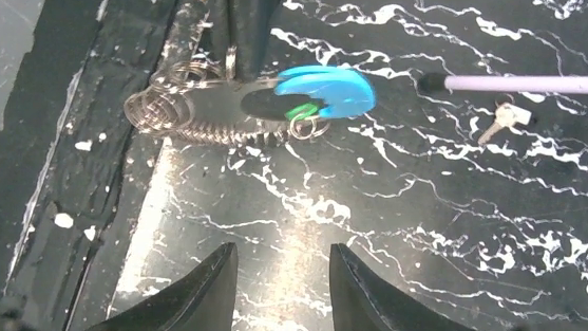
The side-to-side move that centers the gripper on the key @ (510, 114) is 24.5 centimetres to the right.
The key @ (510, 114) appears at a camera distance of 44.8 centimetres.
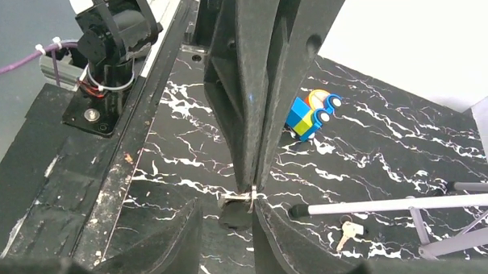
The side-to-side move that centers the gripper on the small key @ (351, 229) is 19.2 centimetres to the right.
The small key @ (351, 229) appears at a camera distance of 49.6 centimetres.
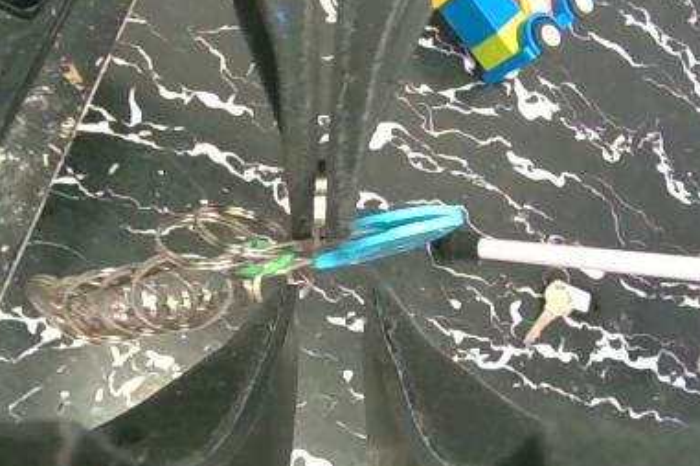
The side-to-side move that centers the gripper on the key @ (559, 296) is 15.7 centimetres to the right.
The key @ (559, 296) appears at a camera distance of 50.6 centimetres.
